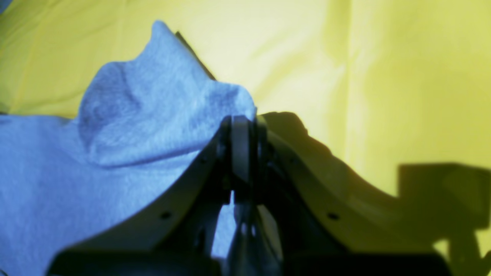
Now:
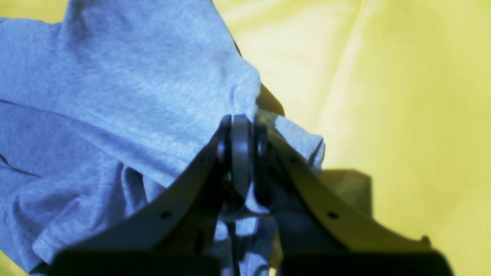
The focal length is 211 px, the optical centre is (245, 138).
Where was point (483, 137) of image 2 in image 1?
out of view
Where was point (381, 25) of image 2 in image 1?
[391, 71]
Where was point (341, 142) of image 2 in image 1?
hidden
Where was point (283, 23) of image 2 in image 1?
[268, 102]
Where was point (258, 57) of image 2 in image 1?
hidden
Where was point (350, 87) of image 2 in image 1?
[372, 162]
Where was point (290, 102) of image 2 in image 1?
hidden
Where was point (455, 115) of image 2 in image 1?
out of view
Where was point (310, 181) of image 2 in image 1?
on the gripper
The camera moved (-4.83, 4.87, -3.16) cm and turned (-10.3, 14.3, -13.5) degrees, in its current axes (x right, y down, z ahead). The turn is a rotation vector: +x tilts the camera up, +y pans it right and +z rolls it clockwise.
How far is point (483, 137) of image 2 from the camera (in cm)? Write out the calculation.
In image 1: out of view, so can't triangulate
Depth by eye ≈ 16.6 cm
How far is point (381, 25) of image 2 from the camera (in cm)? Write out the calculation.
In image 1: (391, 71)
Lens distortion: small
With the camera's turn undone = (391, 71) rotated by (10.3, -14.3, 13.5) degrees = (344, 67)
Disparity in y = 67 - 25 = 42 px
Pixels from centre = 67 - 138 = -71 px
Depth = (focal length · move down - pixels from centre · move ahead) / disparity = (211 · 4.87 - (-71) · (-3.16)) / 42 = (1027.57 - 224.36) / 42 = 803.21 / 42 = 19.1 cm
